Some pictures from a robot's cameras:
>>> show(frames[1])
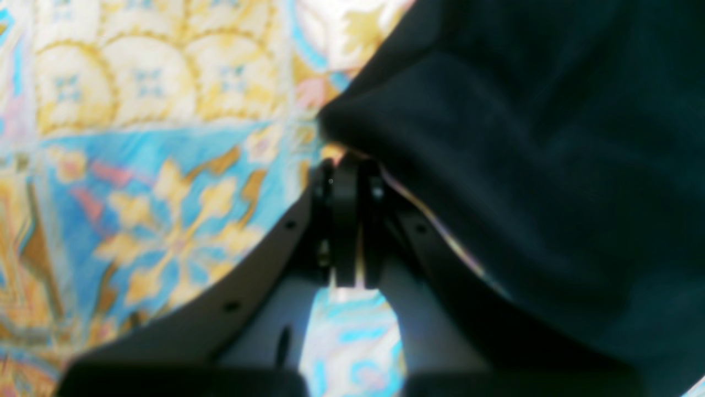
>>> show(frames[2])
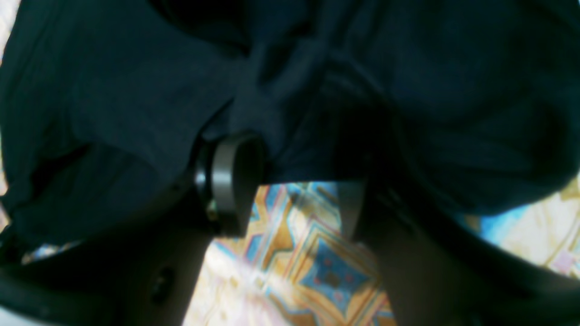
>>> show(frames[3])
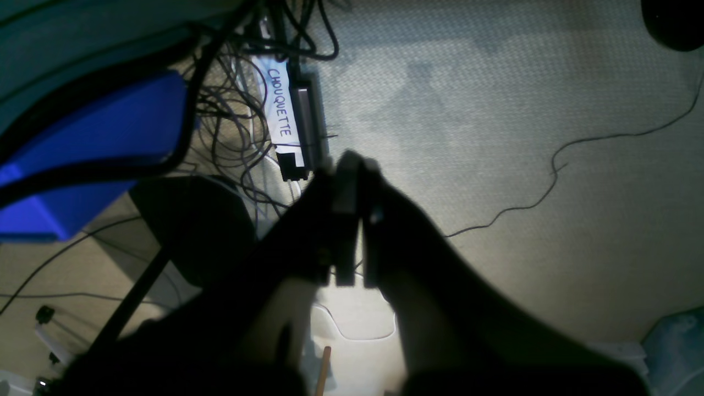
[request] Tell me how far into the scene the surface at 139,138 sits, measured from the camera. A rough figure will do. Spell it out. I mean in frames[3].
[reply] Seventeen centimetres
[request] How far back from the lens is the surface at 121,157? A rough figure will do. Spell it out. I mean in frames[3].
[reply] Sixteen centimetres
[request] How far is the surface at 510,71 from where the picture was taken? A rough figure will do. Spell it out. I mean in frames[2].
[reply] Eight centimetres
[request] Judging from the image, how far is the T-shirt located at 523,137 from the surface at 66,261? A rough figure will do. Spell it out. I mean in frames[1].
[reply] Eighteen centimetres
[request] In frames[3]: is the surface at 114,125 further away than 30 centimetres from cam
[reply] No
